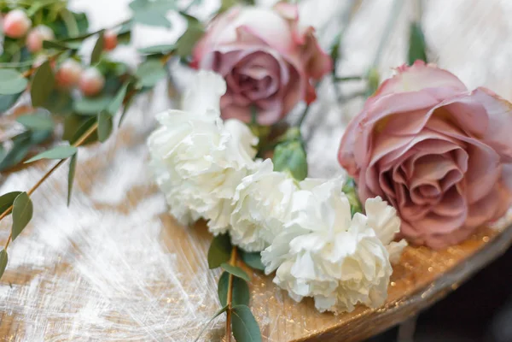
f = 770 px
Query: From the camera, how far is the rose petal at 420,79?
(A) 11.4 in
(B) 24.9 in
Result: A
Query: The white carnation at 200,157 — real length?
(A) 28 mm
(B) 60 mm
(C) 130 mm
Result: B
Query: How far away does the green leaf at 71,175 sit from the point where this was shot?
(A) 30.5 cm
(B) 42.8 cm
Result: A
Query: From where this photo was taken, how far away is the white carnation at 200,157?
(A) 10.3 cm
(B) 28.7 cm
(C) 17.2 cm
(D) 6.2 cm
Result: B
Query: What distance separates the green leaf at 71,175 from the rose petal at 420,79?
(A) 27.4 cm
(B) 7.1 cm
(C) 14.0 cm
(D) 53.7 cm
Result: C
